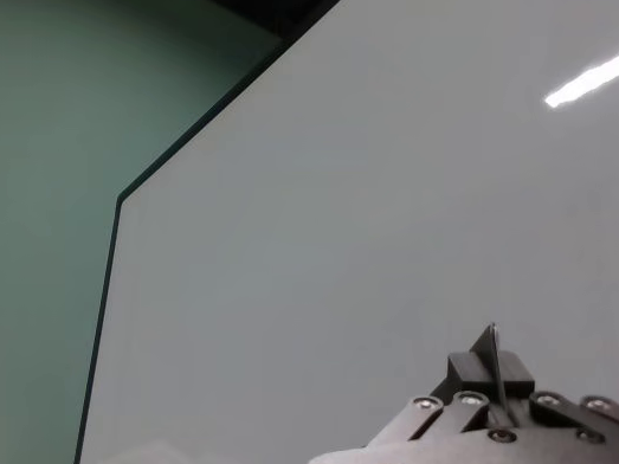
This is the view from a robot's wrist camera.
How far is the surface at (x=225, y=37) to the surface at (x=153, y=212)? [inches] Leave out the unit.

72

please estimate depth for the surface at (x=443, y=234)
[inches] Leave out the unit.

18

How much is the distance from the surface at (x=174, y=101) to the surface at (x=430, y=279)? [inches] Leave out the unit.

75

